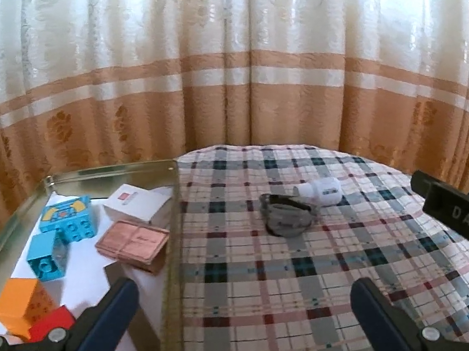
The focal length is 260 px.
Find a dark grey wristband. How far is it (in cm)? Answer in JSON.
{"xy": [289, 218], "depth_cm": 26.2}
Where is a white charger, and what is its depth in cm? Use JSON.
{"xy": [320, 191], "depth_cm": 29.7}
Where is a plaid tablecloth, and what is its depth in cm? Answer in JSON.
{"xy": [293, 339], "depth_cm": 17.3}
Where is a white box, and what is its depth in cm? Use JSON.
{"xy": [138, 205], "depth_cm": 24.9}
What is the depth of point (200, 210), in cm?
31.4
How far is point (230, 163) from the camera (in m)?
0.408
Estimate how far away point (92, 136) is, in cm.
54.1
